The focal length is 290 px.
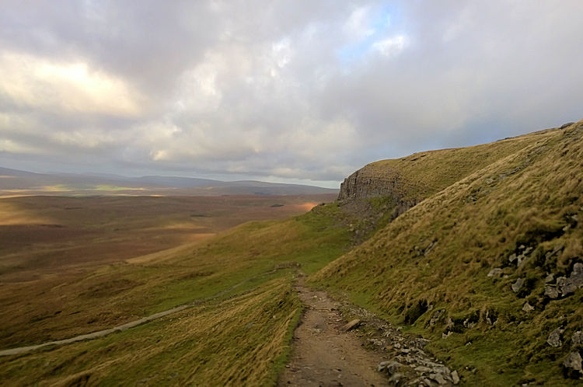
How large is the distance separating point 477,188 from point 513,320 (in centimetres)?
2315

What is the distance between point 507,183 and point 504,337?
69.8 ft

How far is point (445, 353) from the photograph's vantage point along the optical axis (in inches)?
601

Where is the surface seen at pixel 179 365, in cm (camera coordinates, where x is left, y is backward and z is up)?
(1091, -2802, -1684)

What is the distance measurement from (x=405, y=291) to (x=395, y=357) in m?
9.44

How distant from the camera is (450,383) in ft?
41.8

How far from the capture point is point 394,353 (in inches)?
664

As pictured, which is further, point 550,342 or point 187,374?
point 187,374

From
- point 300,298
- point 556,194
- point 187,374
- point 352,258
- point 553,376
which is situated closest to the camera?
point 553,376

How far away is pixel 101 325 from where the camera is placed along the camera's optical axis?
54125mm

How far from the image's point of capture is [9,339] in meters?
53.7

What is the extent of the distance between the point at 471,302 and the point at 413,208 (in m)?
30.7

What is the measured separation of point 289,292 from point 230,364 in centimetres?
1459

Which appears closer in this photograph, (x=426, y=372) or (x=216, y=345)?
(x=426, y=372)

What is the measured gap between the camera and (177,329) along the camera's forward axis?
40.2 metres

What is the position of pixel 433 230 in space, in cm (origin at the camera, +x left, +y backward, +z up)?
(-1578, -3188, -411)

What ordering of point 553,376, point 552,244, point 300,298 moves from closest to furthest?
point 553,376 → point 552,244 → point 300,298

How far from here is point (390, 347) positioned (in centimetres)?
1758

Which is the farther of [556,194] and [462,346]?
[556,194]

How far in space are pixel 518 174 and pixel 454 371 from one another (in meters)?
25.8

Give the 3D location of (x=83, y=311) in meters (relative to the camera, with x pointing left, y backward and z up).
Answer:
(45.95, -63.31, -26.03)

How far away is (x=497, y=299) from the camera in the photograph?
16.5 meters

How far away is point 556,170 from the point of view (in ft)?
77.6
